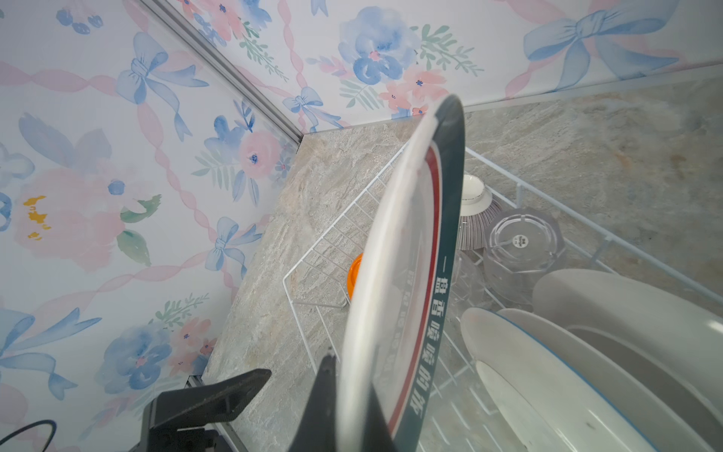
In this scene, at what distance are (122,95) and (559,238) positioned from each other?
76.9 cm

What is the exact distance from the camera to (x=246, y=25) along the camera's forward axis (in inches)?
20.90

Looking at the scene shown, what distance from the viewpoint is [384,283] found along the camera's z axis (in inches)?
2.90

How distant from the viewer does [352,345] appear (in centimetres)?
7.2

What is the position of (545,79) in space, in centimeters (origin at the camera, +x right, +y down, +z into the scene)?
(32.8, -22.1, 40.5)

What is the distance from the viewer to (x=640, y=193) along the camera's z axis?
0.970ft

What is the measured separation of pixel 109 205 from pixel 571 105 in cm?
84.6

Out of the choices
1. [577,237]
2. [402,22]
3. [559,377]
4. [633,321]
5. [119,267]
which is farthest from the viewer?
[119,267]

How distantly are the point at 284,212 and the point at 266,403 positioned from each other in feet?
1.39

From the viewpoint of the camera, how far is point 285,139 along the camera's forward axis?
835mm

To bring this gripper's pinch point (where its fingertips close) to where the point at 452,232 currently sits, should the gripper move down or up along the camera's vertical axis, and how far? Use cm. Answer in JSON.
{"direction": "up", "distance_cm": 4.6}

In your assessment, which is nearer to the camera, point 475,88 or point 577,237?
point 577,237

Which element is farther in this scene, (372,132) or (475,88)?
(372,132)

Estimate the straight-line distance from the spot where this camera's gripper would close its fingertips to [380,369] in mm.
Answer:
36

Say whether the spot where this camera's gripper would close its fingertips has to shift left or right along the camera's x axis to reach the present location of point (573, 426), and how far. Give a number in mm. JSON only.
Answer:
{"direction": "right", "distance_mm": 129}

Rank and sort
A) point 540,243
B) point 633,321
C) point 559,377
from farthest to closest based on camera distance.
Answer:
1. point 540,243
2. point 633,321
3. point 559,377

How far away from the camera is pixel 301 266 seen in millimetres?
585

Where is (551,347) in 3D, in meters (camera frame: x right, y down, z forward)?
(0.150, 0.081, 0.181)

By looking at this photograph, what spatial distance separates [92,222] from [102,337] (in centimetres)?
23.3

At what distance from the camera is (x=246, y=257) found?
2.538 ft

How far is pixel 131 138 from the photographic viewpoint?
1.783ft

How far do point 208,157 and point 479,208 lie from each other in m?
0.65

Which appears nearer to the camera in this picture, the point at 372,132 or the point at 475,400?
the point at 475,400

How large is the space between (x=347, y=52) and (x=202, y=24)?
34.4cm

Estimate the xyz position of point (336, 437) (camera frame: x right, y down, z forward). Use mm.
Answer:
(-1, 50, 64)

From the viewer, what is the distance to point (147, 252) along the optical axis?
1.916ft

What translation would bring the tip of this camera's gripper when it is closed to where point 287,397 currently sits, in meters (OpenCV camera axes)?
(-0.100, 0.252, 0.382)
